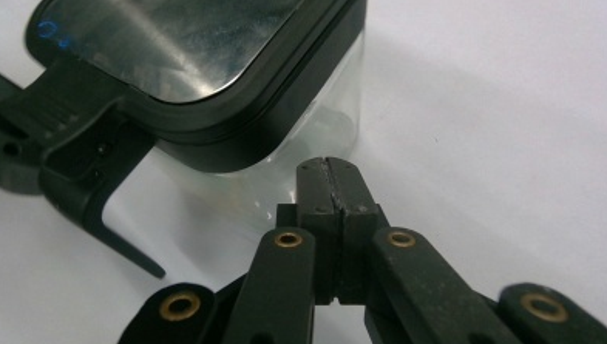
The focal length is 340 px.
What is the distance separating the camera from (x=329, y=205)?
0.08 metres

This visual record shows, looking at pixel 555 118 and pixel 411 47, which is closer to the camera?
pixel 555 118

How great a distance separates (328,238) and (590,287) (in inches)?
4.23

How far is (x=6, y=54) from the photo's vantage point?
0.22 meters

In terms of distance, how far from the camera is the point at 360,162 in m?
0.15

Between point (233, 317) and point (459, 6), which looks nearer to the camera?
point (233, 317)

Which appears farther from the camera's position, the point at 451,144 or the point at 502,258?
the point at 451,144

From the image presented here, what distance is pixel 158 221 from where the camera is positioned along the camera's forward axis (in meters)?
0.15

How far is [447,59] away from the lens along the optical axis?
0.564 ft

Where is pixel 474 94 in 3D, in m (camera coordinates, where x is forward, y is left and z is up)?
(0.160, -0.081, 0.037)

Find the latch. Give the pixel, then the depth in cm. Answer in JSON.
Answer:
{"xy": [93, 170], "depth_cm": 8.2}

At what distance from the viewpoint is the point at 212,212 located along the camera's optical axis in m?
0.15

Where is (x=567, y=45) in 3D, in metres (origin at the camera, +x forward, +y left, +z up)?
(0.166, -0.130, 0.062)

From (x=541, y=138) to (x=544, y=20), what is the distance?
7.4cm

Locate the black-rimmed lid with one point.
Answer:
[203,54]

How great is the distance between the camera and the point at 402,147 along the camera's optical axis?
0.15 metres

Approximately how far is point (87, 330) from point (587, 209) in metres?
0.20

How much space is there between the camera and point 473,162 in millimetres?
145
